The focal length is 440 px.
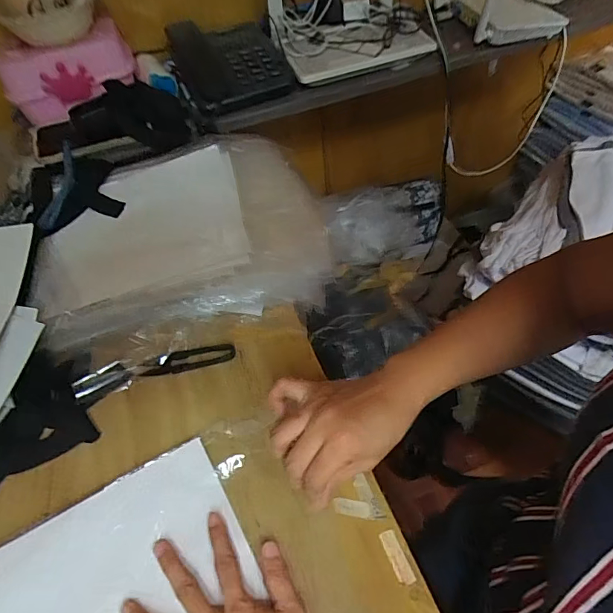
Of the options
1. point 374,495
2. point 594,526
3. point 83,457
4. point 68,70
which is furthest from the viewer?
point 68,70

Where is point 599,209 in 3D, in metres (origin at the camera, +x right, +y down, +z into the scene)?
(0.490, -0.162, 0.730)

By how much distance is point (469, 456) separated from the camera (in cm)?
119.1

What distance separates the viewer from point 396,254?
0.801 meters

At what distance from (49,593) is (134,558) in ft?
0.210

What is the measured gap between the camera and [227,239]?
0.479 m

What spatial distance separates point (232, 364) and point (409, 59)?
0.558 m

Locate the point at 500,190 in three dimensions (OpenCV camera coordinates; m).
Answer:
(0.539, -0.324, 1.215)

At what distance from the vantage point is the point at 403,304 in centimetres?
65.5

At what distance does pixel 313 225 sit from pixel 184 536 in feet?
1.100

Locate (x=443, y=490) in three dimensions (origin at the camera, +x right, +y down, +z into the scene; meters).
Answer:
(0.367, 0.492, 1.167)

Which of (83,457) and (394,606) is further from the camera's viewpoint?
(83,457)

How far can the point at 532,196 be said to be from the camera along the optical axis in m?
0.808

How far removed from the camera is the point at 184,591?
0.314 meters

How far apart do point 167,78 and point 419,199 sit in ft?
2.022

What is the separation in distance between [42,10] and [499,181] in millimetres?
1071

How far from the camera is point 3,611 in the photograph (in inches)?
12.78

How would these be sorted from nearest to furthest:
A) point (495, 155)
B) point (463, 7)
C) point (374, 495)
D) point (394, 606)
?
point (394, 606), point (374, 495), point (463, 7), point (495, 155)

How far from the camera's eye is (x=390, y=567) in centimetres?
32.3

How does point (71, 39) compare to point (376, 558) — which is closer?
point (376, 558)

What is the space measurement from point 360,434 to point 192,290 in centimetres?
24.7

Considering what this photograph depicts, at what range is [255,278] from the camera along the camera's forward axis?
0.461 meters
